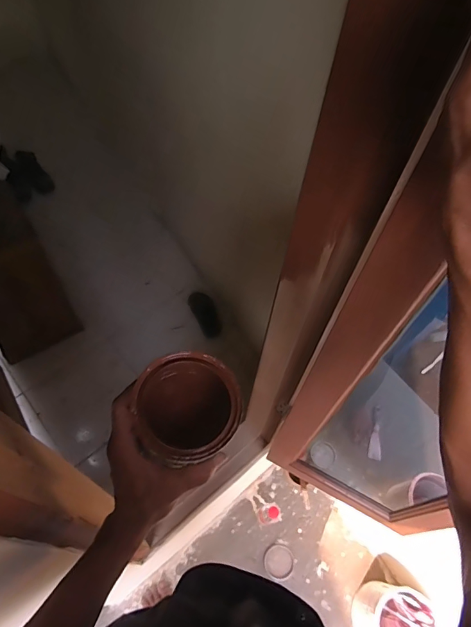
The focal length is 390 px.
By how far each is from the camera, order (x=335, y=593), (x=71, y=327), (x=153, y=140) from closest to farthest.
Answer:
1. (x=335, y=593)
2. (x=71, y=327)
3. (x=153, y=140)

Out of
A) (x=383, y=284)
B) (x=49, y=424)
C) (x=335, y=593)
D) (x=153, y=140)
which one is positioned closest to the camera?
(x=383, y=284)

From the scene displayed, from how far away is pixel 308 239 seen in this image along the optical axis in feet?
1.62

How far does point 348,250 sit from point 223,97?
166.3 cm

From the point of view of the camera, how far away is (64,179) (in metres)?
2.21

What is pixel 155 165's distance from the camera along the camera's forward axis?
211.8cm

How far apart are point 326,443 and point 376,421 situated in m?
0.20

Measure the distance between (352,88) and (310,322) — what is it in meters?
0.34

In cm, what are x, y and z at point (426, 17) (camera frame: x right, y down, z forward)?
(13.9, -21.5, 28.6)

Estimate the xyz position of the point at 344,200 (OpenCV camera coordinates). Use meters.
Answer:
(0.118, -0.122, 0.424)

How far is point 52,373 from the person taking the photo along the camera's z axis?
165.6 centimetres

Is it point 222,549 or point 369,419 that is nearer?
point 222,549

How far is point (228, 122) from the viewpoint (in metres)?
1.87

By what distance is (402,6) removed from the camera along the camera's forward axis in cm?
29.1

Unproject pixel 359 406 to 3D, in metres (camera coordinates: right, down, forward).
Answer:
(0.456, 0.343, 1.445)

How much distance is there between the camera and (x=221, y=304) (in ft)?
6.00

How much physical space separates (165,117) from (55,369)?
1.38m

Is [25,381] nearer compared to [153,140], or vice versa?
[25,381]

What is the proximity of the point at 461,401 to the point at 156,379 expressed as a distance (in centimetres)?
26.1

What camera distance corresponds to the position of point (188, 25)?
190.4cm

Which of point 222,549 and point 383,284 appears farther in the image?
point 222,549

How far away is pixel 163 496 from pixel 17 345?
147.9 centimetres

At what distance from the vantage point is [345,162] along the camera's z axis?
0.40 metres
